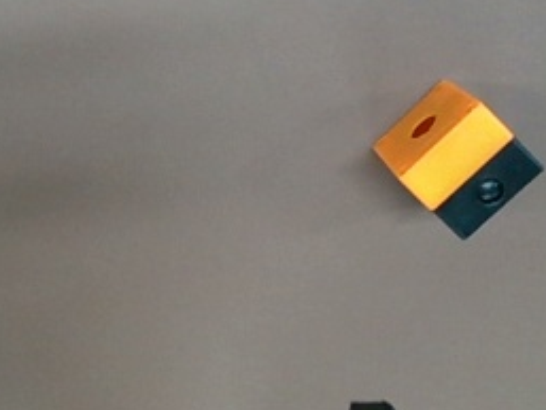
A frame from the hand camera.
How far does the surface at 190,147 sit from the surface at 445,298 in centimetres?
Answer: About 23.4 cm.
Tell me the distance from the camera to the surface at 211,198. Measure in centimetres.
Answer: About 61.9 cm.
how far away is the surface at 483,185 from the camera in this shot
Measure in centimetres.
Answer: About 56.0 cm.
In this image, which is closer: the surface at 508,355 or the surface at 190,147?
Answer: The surface at 190,147.
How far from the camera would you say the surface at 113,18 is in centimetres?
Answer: About 56.2 cm.
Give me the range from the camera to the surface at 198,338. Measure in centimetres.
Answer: About 66.0 cm.
